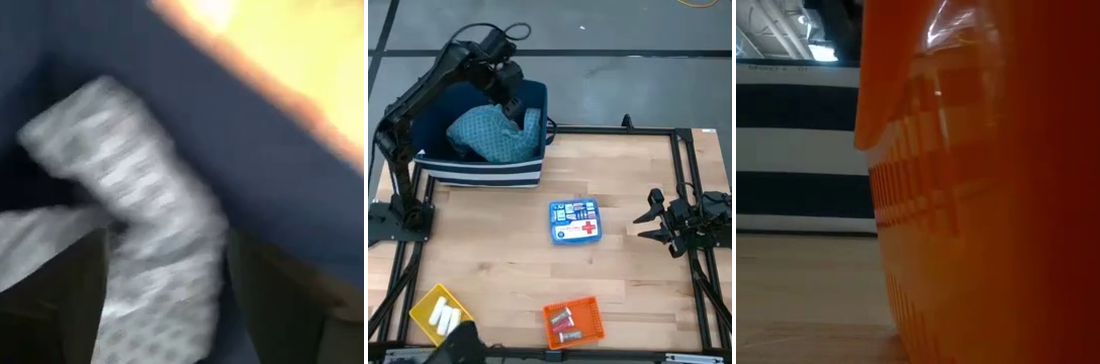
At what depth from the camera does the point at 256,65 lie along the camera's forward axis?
0.501 meters

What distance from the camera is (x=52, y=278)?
0.065m

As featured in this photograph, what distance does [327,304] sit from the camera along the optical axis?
0.064 metres

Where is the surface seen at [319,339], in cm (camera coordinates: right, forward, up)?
(2.5, 6.5, -3.0)

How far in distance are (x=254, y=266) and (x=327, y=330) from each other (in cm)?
2.8

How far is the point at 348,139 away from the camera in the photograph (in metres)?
0.535

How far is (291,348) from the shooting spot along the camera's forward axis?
73mm

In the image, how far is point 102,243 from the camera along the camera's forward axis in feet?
0.293

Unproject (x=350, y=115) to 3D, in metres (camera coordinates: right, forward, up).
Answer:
(0.256, 0.544, 0.102)

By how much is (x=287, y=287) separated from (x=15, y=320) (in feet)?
0.185

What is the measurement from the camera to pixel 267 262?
83 millimetres

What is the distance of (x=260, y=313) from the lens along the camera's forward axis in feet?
0.284

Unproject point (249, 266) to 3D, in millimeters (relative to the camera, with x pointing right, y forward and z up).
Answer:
(18, 91, -23)

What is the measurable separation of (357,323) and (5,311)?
0.175 ft

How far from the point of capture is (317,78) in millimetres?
534
